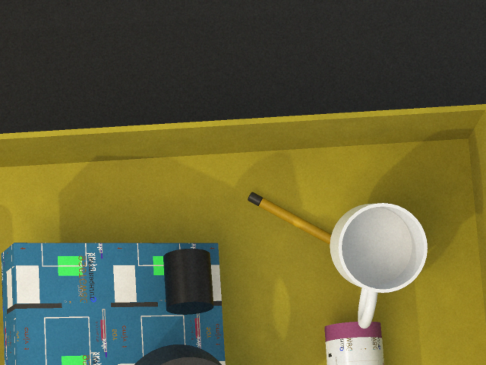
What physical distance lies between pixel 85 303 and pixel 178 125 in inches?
7.38

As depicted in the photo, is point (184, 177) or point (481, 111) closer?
point (481, 111)

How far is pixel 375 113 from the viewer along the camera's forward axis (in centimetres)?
147.6

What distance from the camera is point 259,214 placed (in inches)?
62.04

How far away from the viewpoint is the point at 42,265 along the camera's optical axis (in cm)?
145.2

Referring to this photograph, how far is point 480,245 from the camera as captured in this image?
5.108ft

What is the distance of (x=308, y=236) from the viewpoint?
5.155 ft

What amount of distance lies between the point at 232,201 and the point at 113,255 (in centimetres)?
15.8

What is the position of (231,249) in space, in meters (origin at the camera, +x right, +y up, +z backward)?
(-0.012, -0.066, -1.569)

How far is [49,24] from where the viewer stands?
1620mm

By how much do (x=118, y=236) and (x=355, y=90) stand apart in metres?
0.284

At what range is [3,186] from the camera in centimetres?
158.2

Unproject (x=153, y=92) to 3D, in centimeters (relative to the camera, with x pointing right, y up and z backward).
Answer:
(-9.2, 9.2, -160.5)

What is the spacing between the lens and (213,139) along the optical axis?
1.526m

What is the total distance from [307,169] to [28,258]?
12.12 inches

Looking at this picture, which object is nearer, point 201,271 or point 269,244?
point 201,271
